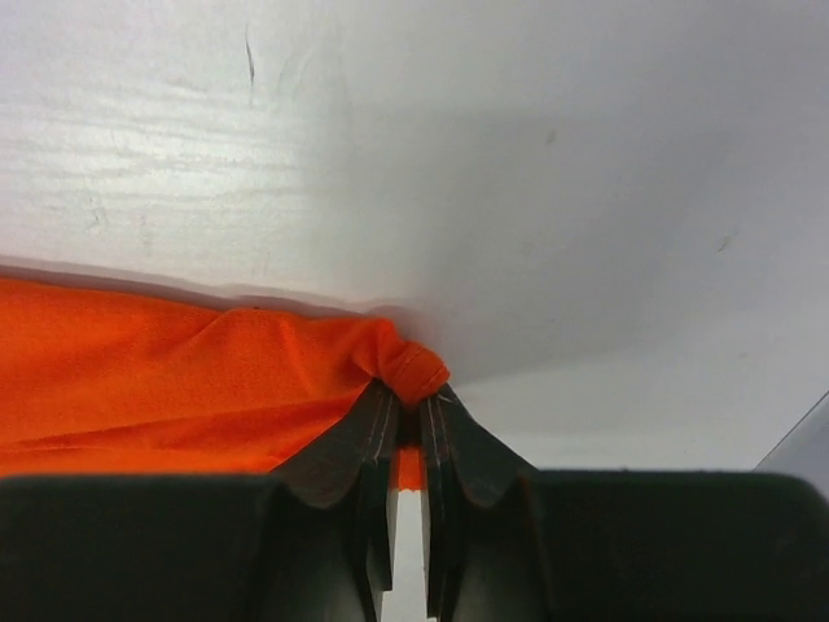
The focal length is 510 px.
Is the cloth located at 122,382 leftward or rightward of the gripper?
left
